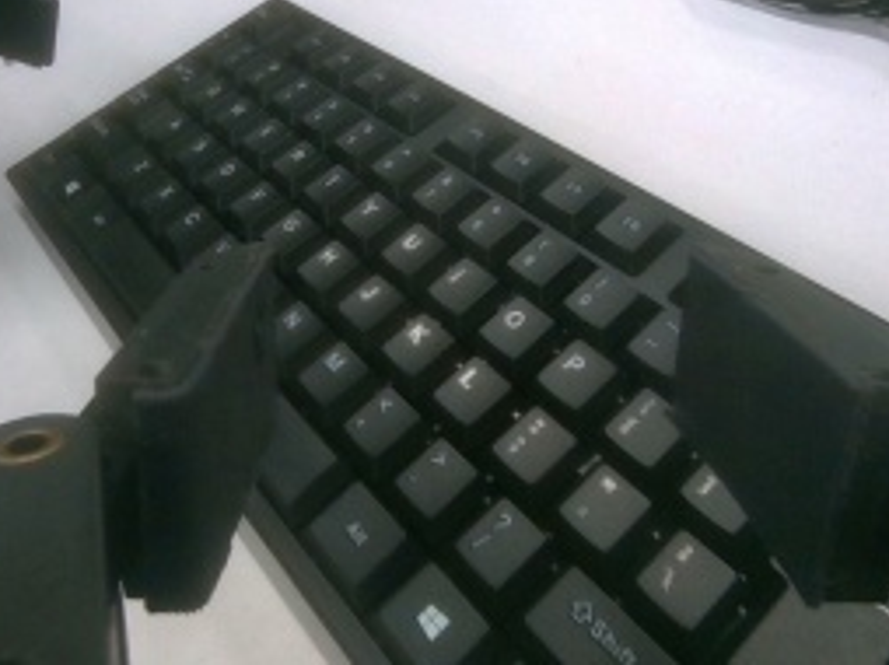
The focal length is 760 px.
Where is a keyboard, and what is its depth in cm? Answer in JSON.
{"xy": [495, 516], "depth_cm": 15.2}
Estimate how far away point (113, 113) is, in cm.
28.2
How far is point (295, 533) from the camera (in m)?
0.163
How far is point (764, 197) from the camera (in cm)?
21.7
